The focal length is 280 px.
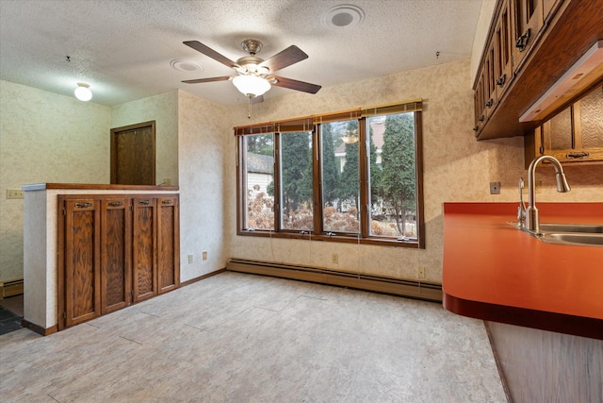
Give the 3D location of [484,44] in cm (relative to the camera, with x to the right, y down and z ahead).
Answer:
(130, -111, 199)

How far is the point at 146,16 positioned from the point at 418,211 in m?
3.03

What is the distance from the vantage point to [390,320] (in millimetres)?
2506

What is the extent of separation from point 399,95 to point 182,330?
3187 mm

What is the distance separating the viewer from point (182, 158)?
3.60 m

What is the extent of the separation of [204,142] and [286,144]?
45.5 inches

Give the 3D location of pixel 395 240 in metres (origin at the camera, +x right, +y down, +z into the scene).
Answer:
(1.06, 0.44, 3.18)

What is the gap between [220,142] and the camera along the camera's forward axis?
13.8ft

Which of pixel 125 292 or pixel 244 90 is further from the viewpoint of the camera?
pixel 125 292

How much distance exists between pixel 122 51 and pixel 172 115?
3.36ft

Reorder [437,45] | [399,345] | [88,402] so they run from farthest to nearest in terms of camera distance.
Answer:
[437,45] > [399,345] > [88,402]

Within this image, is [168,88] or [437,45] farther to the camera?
[168,88]

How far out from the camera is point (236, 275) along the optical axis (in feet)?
13.2

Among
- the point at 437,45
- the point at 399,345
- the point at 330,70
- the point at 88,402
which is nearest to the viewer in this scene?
the point at 88,402

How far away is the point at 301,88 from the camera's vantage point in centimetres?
255

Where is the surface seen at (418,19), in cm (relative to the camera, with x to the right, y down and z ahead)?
(91, -142, 218)

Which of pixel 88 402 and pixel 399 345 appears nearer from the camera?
pixel 88 402

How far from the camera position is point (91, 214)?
269 cm

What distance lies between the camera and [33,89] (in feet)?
11.4

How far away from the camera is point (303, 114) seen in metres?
3.65

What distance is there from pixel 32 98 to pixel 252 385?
14.0 feet

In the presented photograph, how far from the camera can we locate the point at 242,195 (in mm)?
4180

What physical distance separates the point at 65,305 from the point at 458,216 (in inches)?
138
